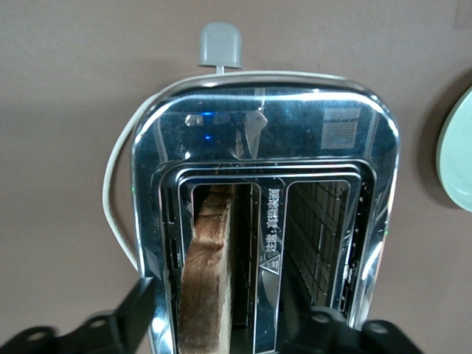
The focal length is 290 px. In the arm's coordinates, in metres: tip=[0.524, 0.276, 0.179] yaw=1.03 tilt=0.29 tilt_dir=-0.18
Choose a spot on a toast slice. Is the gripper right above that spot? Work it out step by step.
Toast slice: pixel (206, 284)
Spot straight below the gripper: (220, 288)
Offset right in the picture ≈ -0.007 m
Offset up in the picture ≈ 0.026 m
Picture right, in the arm's axes = (cos(yaw), sin(yaw)) = (cos(1.03), sin(1.03)) = (0.515, 0.857)
Picture up, in the arm's axes = (-sin(yaw), cos(yaw)) = (-0.857, 0.515)
Move = offset right × picture right + offset up × picture up = -0.007 × (0.515, 0.857) + 0.026 × (-0.857, 0.515) = (-0.026, 0.007) m
Goal = tip + move = (0.524, 0.276) + (-0.026, 0.007) = (0.498, 0.283) m
Distance to move = √((-0.026)² + 0.007²) = 0.027 m
Lined up (within 0.02 m)? 0.027 ≥ 0.02, so no
